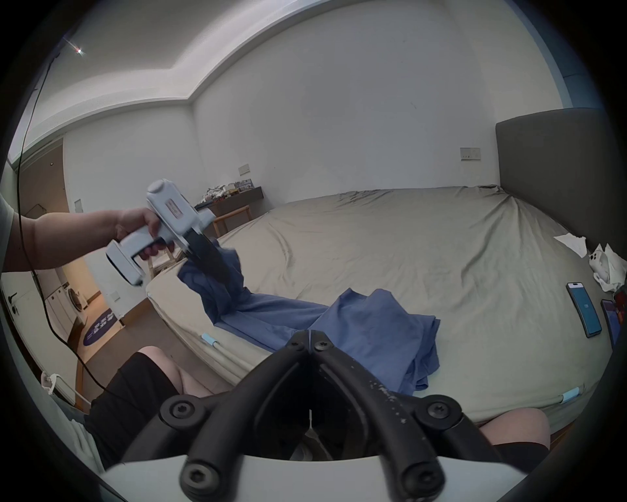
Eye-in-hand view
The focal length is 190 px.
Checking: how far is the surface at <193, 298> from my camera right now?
20.9 in
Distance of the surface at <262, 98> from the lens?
55.1 in
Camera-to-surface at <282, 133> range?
60.1 in
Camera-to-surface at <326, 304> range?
15.0 in
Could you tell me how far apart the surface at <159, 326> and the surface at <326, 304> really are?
66.7 in
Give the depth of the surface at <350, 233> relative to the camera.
27.7 in
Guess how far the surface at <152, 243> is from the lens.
9.9 in
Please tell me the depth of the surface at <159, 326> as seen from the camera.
46.6 in
